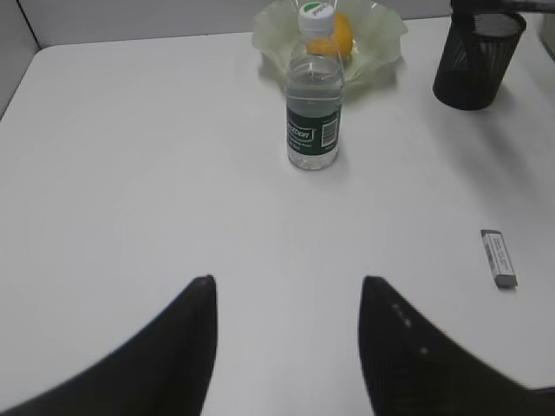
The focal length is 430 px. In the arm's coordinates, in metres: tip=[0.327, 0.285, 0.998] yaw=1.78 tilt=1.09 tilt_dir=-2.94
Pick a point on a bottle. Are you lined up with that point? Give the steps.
Bottle: at (315, 71)
Where the gripper would land if lowered vertically: below the picture
Offset right in the picture: about 0.030 m
Offset up in the picture: about 0.297 m
Picture right, in the arm's axes = (cos(yaw), sin(yaw)) = (cos(1.78), sin(1.78)) = (-0.208, 0.978)
Picture up, in the arm's axes = (-sin(yaw), cos(yaw)) = (-0.978, -0.208)
Move = offset right * picture right + offset up * picture up = 0.030 * (-0.208, 0.978) + 0.297 * (-0.978, -0.208) = (-0.297, -0.032) m
Goal = tip + move = (0.327, 0.285) + (-0.297, -0.032) = (0.030, 0.253) m
Length of the move = sqrt((-0.297)^2 + (-0.032)^2) = 0.299 m
Lined up (within 0.02 m)? 0.299 >= 0.02, so no
